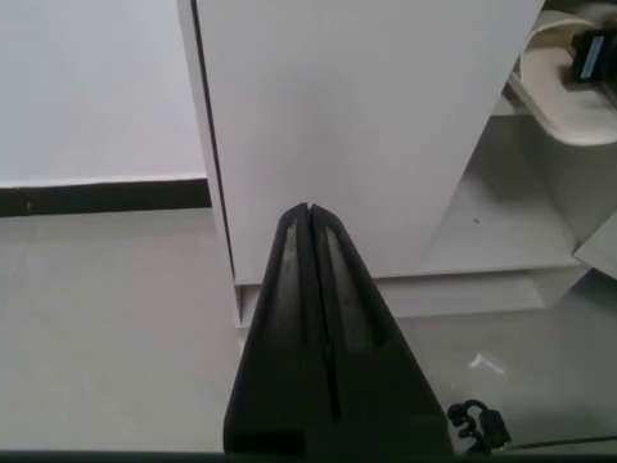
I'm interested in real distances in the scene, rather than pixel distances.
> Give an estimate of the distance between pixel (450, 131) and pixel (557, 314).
52.7 centimetres
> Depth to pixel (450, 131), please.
42.3 centimetres
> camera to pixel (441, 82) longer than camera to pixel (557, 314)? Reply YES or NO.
NO
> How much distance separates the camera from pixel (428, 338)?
72.7 centimetres
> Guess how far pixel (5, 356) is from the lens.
63.9 centimetres
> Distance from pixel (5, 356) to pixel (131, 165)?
39.3 centimetres
